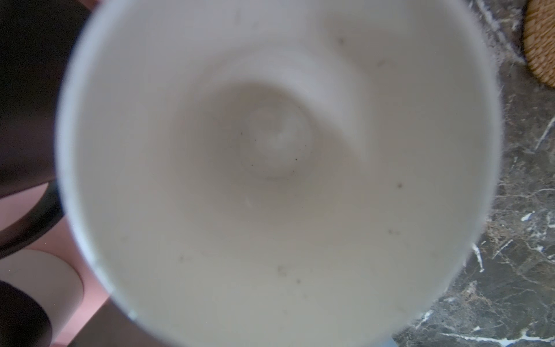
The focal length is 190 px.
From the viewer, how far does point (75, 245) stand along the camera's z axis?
0.154 metres

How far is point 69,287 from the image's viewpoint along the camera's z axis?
0.494ft

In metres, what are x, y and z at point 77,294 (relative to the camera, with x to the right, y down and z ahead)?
(-0.160, 0.091, 0.156)

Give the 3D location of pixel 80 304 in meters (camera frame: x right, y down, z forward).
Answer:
(-0.166, 0.104, 0.164)

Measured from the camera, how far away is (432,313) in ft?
0.729

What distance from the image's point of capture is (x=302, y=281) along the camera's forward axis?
0.205 ft

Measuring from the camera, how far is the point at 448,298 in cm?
22.0

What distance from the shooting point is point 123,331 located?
0.389ft

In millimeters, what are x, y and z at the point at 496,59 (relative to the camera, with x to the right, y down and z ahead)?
(178, -86, 158)

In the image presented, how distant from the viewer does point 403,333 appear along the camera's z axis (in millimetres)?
226

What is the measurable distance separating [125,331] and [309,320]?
0.132 metres

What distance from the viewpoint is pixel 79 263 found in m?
0.158

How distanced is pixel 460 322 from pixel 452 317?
0.051 ft

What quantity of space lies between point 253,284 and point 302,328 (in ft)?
0.057

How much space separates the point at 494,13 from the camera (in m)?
0.148

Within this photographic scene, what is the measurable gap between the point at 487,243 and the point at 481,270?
0.032 metres
